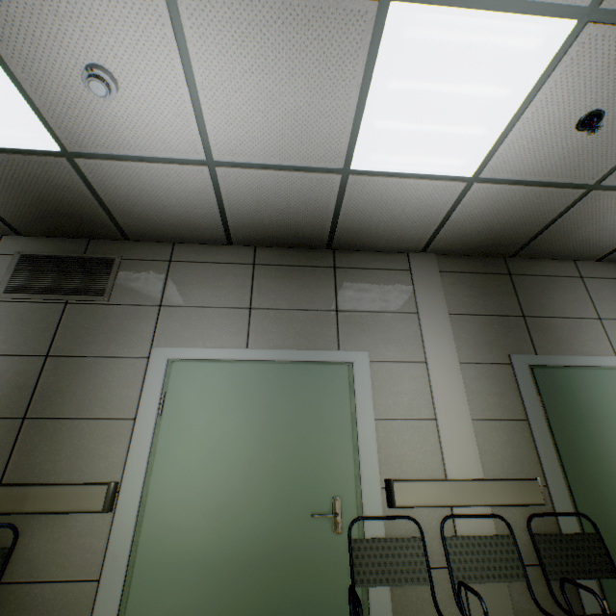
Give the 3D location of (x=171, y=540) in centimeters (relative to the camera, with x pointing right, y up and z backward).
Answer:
(-92, -156, -207)

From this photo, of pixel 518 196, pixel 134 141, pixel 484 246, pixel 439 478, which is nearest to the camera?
pixel 134 141

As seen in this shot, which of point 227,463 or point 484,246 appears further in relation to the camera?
point 484,246

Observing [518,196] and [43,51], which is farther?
[518,196]

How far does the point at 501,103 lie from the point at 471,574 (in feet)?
9.96

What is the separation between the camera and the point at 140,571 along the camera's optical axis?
1.99 metres

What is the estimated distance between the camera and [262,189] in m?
2.47

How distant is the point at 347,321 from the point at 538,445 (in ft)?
6.05

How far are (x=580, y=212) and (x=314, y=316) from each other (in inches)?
99.8

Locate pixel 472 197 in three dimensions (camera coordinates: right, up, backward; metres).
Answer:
(1.37, 0.92, -2.57)

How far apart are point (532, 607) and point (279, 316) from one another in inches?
109

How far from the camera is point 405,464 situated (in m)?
2.41

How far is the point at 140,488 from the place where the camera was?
2180mm

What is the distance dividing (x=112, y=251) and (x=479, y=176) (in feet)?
11.0

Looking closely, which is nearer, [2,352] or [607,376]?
[2,352]

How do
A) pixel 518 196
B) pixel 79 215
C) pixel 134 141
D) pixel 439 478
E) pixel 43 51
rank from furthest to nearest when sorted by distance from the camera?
pixel 79 215, pixel 518 196, pixel 439 478, pixel 134 141, pixel 43 51

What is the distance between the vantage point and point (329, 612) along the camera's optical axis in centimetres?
198

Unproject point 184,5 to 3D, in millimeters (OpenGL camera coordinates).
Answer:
(-587, 1437, -1462)

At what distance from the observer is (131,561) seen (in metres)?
2.02

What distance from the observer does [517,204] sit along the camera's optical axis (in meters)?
2.64

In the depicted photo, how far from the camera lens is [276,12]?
149 cm

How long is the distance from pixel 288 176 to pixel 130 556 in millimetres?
2860

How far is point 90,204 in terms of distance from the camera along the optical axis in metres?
2.62
